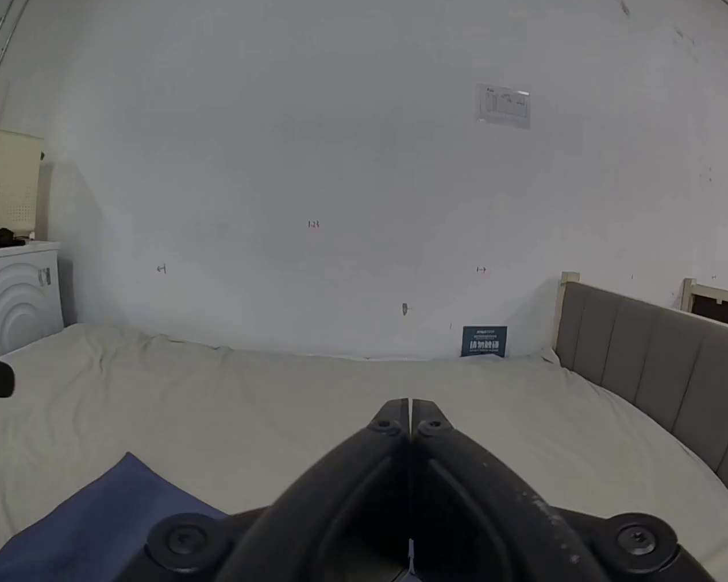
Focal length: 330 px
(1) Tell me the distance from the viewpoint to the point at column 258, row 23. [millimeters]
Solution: That's 999 millimeters.
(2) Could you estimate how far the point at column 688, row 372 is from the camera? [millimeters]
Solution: 435 millimeters, roughly.
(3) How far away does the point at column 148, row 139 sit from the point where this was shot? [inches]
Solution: I'd estimate 43.4 inches.
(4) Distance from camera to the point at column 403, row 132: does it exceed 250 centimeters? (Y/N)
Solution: N
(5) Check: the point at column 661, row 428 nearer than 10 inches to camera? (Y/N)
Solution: N
